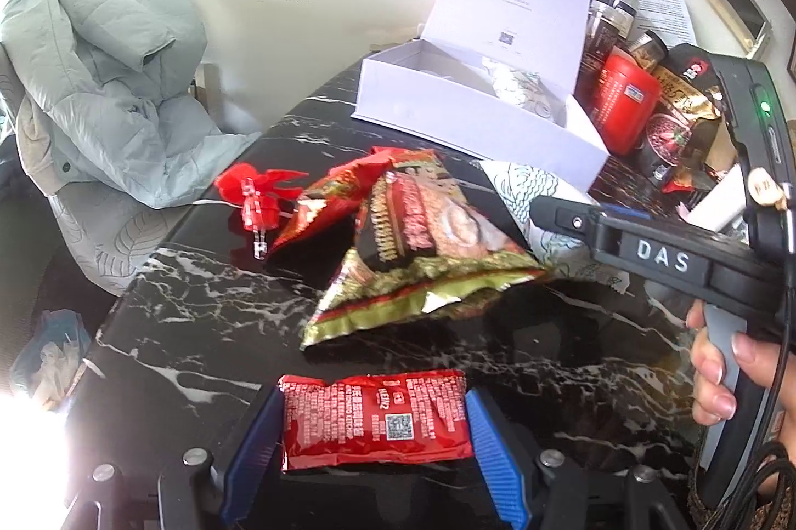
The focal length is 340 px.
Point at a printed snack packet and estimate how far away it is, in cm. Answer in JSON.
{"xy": [423, 256], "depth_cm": 12.0}
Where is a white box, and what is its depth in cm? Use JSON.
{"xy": [527, 28], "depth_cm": 32.8}
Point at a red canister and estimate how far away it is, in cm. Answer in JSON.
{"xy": [627, 93], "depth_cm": 31.6}
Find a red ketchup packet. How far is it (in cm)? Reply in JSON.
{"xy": [390, 417], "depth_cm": 11.0}
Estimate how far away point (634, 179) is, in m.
0.359
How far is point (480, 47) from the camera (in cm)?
35.0
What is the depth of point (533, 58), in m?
0.340
